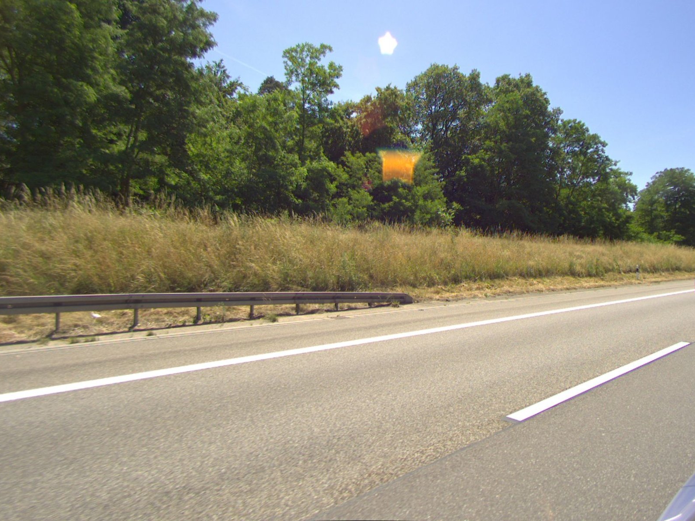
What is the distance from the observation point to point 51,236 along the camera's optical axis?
11042mm

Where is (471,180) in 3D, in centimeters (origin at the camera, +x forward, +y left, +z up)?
(4576, -1339, 824)

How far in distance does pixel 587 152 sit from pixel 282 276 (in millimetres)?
55193

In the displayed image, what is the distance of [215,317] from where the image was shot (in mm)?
10114

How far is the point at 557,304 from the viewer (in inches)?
556

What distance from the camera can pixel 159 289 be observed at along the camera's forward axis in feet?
36.4

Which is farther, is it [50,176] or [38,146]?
[38,146]

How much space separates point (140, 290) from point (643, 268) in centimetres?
3639

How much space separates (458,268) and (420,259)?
2267 mm

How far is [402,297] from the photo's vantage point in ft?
46.3

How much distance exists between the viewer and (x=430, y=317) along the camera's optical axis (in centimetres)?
1094

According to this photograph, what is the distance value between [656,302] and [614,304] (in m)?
2.02

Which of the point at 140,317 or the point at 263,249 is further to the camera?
the point at 263,249

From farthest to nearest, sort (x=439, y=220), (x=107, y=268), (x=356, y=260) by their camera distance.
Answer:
(x=439, y=220) > (x=356, y=260) > (x=107, y=268)

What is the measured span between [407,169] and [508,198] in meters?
12.4

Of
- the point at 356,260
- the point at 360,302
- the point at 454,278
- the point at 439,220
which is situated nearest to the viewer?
the point at 360,302

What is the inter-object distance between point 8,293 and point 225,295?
429 cm

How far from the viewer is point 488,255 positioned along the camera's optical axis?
20862 mm

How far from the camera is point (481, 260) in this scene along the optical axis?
66.7 ft

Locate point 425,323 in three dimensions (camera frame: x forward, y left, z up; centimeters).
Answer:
(996, -180, -141)

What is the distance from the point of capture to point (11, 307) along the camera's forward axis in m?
7.83

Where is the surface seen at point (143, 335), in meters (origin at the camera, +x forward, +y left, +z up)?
(8.48, 3.92, -1.38)

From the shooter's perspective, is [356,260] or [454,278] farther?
[454,278]
